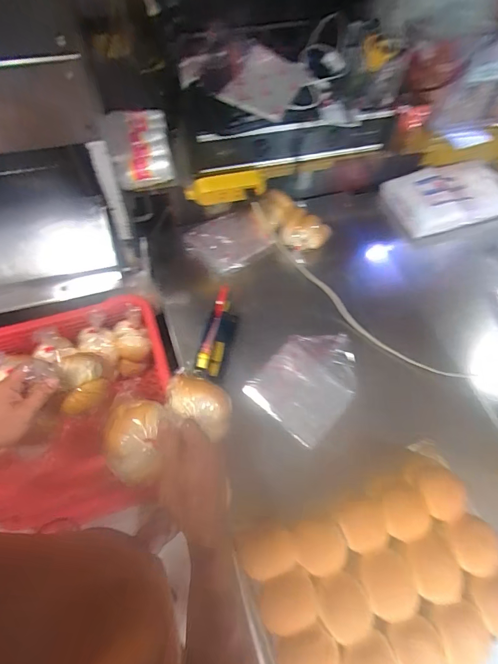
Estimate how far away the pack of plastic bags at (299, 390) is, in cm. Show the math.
Edge pixels: (348, 336), (274, 420)
Physical span: about 23.7 cm
Span in the image = sqrt((348 - 274)^2 + (420 - 336)^2) = 112 px
Focal length: about 390 px
Distance = focal length * physical span / span in the image = 390 * 23.7 / 112 = 82.5 cm
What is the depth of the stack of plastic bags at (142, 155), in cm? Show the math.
Edge pixels: (131, 110), (144, 188)
Physical span: about 16.2 cm
Span in the image = sqrt((144 - 131)^2 + (188 - 110)^2) = 79 px
Distance = focal length * physical span / span in the image = 390 * 16.2 / 79 = 80.0 cm
